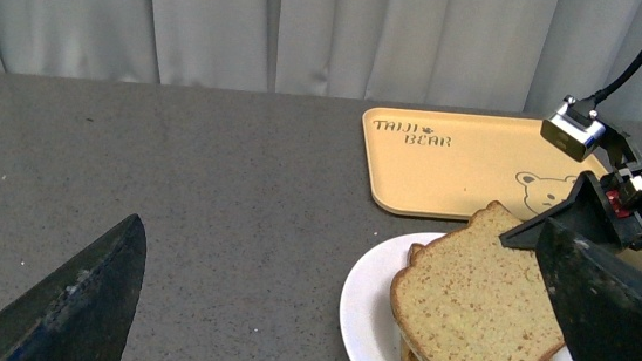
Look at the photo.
**In the end effector frame, what up/down move lines me up with the slice at (471, 304)? No need to be exact.**
20 cm down

**left shift needed to align gripper with the slice at (471, 304)? (Y/N)**
N

**For a straight-on approach to the plate at (367, 321), what lateral and vertical repositioning does the gripper need first? No need to be exact.**
5 cm right, 24 cm down

**Measured only along the gripper's pointing direction, how far away from the fingertips is the slice at (471, 304)? No need to be exact.**
16 cm

